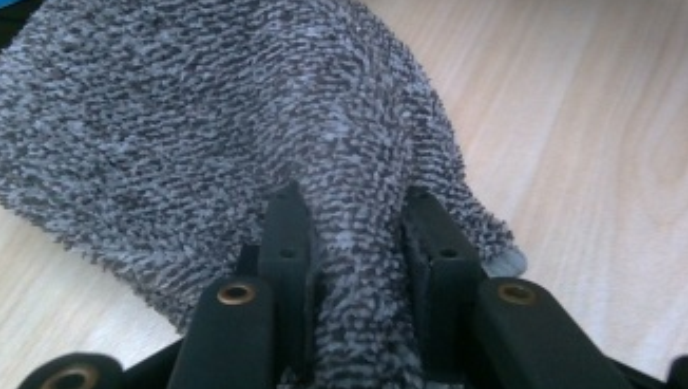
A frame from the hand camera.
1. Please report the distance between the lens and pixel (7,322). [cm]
10.9 cm.
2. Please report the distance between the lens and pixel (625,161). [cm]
14.5 cm.
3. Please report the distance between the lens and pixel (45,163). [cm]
8.5 cm.
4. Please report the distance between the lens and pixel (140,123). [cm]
8.9 cm.
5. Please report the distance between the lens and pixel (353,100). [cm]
8.8 cm.
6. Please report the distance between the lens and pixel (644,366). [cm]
12.5 cm.
